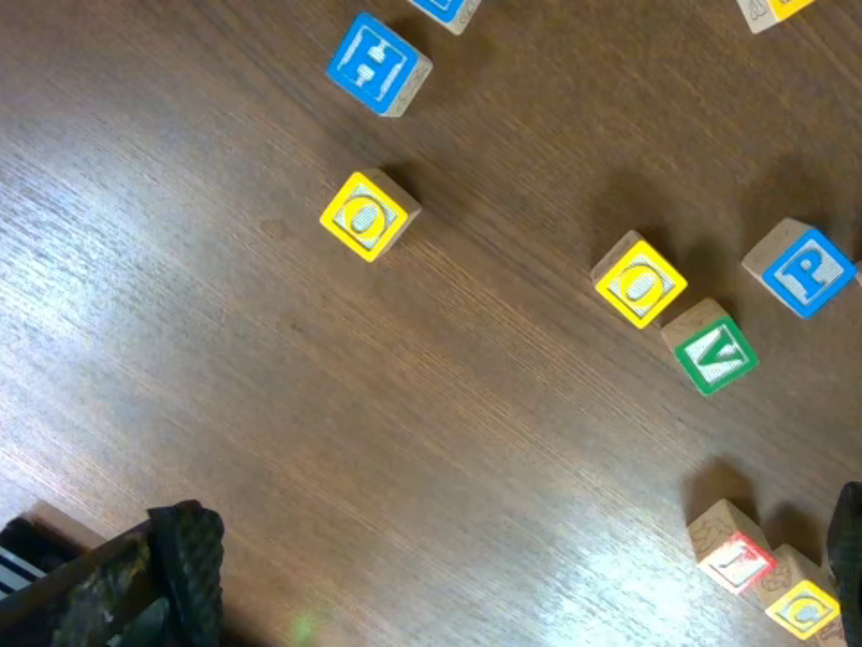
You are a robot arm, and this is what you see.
**For alignment with the blue cube near (381, 69), how should the TCP move across and up or down in its own frame? Measure in centimeters.**
left by 5.2, up by 6.1

**Move the jaws to point at the yellow-faced cube near (796, 590): how far each way? Measure in centimeters.**
right by 15.3, down by 18.9

**Is the wooden block near (704, 338) on the gripper's right or left side?**
right

**How far forward, along the gripper's axis, is the blue cube near (381, 69) from the tips of the jaws? Measure in centimeters. Just the number.**
19.4

**how far is the yellow-faced cube near (796, 590) in front of gripper along the direction its pointing
Measure in centimeters. Just the number.**
14.2

